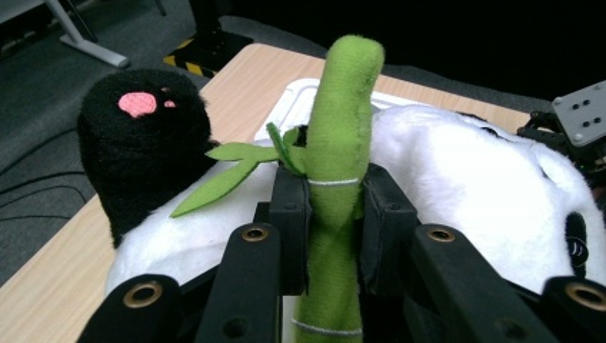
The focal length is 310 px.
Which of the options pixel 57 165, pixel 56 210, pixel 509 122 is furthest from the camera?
pixel 57 165

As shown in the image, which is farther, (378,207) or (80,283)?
(80,283)

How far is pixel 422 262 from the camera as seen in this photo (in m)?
0.065

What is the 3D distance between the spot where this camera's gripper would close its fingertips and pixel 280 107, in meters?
0.348

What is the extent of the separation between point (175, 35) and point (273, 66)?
157.5 cm

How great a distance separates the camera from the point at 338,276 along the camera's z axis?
0.299ft

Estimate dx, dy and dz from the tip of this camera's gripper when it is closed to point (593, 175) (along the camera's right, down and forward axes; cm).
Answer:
(25.1, -0.5, 16.3)

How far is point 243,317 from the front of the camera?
0.049 m

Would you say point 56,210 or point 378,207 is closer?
point 378,207

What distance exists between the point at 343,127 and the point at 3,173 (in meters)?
1.636

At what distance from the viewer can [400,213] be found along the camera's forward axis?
7.5cm

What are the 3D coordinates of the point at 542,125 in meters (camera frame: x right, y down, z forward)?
(0.271, -0.053, 0.349)

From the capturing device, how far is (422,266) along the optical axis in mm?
64

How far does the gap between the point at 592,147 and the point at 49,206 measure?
1.454 meters

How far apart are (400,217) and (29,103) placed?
1937 mm

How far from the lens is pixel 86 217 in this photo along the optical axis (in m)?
0.361

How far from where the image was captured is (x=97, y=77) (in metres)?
1.561

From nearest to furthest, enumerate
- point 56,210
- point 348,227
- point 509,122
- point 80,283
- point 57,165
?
point 348,227, point 80,283, point 509,122, point 56,210, point 57,165

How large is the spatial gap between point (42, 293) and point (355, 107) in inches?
15.12

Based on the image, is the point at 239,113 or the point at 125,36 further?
the point at 125,36

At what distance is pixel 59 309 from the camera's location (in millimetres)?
301

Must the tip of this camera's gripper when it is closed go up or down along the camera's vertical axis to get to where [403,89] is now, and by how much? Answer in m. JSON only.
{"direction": "up", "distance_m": 0.133}

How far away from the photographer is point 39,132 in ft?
4.394

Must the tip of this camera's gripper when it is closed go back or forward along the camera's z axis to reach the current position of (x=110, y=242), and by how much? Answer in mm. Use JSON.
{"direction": "forward", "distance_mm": 227}

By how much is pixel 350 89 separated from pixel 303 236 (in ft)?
0.137

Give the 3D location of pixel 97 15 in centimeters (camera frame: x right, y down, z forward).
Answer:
(-130.9, -100.2, 196.3)

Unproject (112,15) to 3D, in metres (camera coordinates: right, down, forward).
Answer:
(-1.214, -0.999, 1.957)
